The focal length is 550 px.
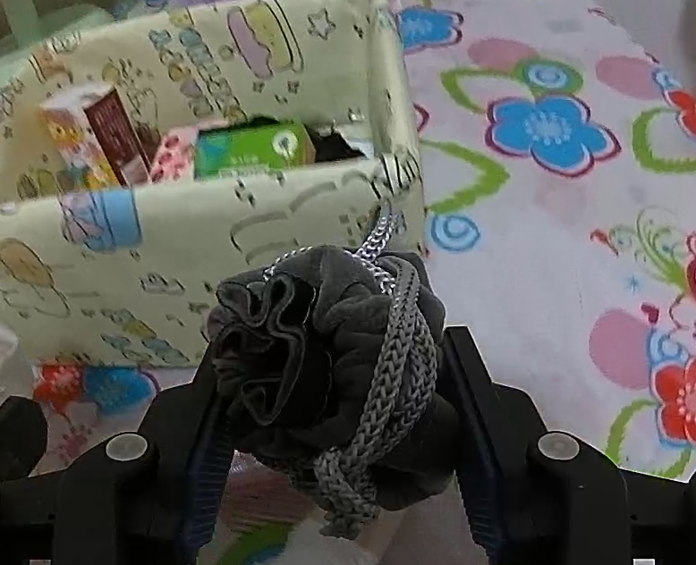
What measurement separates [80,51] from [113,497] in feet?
0.89

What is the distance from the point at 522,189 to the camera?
27.2cm

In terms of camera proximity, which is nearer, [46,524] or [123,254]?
[46,524]

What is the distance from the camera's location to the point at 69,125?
0.24 metres

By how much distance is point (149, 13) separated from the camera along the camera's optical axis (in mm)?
529

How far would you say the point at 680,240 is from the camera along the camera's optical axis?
0.24 metres

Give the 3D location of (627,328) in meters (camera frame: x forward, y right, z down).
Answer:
(0.212, 0.117, 0.023)

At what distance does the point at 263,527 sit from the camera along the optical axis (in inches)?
7.16

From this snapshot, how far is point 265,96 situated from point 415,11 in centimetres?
23.1

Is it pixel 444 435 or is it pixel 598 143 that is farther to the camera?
pixel 598 143

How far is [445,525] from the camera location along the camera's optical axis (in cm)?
17.5

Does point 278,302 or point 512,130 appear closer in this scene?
point 278,302

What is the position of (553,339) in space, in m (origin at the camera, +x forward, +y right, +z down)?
(0.215, 0.084, 0.025)

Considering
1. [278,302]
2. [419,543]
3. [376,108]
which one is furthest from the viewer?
[376,108]

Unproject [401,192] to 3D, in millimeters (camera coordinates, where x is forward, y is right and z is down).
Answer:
(151, 15, -25)

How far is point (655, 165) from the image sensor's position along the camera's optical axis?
10.72 inches

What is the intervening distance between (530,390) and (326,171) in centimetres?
11.9

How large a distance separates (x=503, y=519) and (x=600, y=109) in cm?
31.0

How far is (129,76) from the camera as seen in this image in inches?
10.62

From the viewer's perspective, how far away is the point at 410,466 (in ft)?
0.30

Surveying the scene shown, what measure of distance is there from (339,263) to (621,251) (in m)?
0.20

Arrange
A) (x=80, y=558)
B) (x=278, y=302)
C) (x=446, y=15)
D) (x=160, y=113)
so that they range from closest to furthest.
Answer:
1. (x=80, y=558)
2. (x=278, y=302)
3. (x=160, y=113)
4. (x=446, y=15)

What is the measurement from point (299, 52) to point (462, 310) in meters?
0.15
